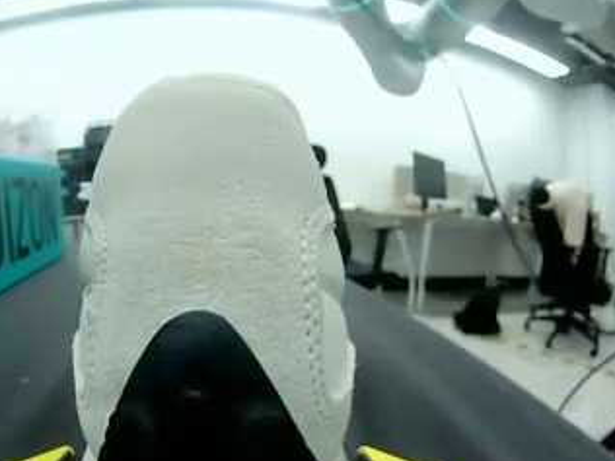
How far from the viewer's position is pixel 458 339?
2492 millimetres

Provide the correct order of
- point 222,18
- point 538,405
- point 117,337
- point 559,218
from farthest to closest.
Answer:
1. point 222,18
2. point 559,218
3. point 538,405
4. point 117,337

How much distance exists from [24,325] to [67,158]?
2.721 m

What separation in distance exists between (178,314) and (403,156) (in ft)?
12.101

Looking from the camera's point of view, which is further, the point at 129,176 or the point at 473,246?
the point at 473,246

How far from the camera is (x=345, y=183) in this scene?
3457 millimetres

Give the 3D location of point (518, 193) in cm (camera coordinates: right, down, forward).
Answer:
(226.1, -48.4, 398.1)

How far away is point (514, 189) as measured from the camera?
3.970m

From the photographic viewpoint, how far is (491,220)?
3.357 meters

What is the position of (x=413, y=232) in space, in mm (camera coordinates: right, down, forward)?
(908, -8, 3448)

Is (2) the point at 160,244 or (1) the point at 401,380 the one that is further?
(1) the point at 401,380

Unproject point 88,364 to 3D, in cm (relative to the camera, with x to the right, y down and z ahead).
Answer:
(-5.1, 3.1, 8.3)

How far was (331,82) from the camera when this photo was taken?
3.365m

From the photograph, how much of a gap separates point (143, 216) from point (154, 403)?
4.3 centimetres

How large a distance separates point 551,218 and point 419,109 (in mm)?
1504

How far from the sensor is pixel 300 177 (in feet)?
0.344

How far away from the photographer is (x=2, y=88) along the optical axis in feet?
8.525

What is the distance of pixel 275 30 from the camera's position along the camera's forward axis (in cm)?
320.4

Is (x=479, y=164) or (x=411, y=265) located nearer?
(x=411, y=265)

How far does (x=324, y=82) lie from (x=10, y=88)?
260.1cm

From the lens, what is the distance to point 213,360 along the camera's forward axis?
0.078 meters

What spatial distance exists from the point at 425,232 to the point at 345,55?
1.633 m

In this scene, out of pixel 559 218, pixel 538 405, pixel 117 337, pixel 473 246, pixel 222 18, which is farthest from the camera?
pixel 473 246
